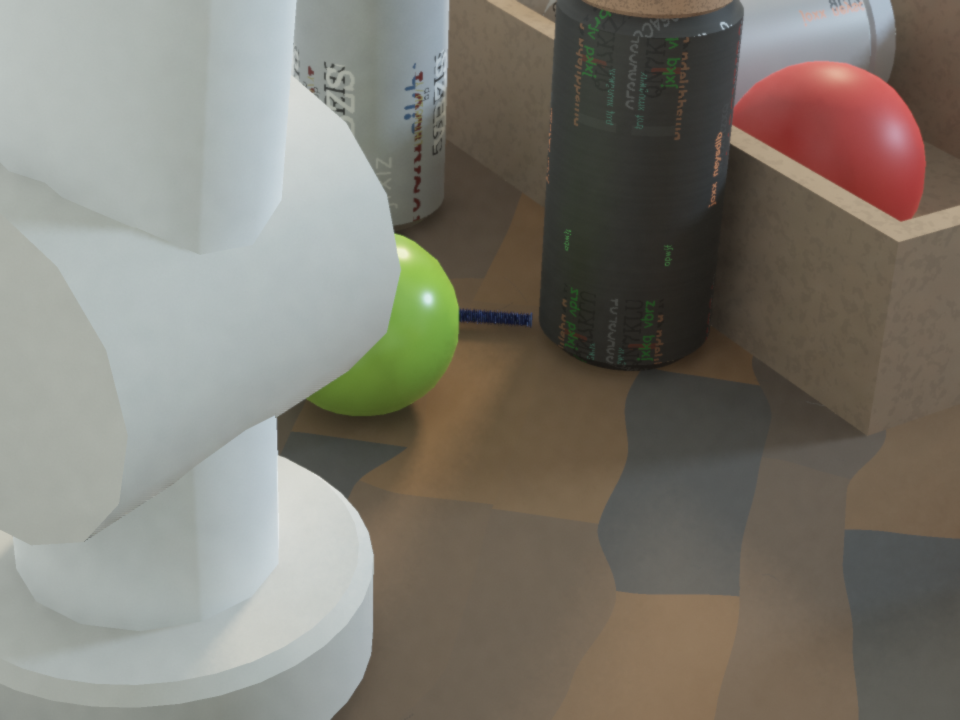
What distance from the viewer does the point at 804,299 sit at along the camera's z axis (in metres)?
0.674

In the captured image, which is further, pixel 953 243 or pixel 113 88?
pixel 953 243

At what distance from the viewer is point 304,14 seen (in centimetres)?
74.2

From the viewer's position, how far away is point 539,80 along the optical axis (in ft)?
2.584

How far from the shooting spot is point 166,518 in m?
0.487

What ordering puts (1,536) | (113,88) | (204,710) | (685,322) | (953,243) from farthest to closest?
1. (685,322)
2. (953,243)
3. (1,536)
4. (204,710)
5. (113,88)

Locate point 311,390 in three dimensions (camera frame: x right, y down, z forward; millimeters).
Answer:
(-45, 8, 513)

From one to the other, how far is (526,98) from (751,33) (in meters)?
0.098

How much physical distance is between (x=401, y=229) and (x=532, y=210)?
0.059 metres

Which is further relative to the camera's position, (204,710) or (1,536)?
(1,536)

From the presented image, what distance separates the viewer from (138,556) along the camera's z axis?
0.490 m

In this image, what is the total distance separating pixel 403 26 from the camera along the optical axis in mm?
735

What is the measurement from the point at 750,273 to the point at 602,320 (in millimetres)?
60

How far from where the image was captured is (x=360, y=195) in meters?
0.491

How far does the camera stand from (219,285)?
45.1 cm

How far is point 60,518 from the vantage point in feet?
1.514

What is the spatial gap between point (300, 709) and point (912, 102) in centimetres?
49.0

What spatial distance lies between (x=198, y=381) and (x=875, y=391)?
28.6cm

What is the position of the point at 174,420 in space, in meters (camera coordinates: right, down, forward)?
(-0.071, 0.014, 0.447)

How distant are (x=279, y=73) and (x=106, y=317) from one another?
7.1 cm

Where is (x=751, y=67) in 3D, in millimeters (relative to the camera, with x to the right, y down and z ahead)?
(113, -122, 801)

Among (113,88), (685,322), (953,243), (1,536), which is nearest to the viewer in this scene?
(113,88)
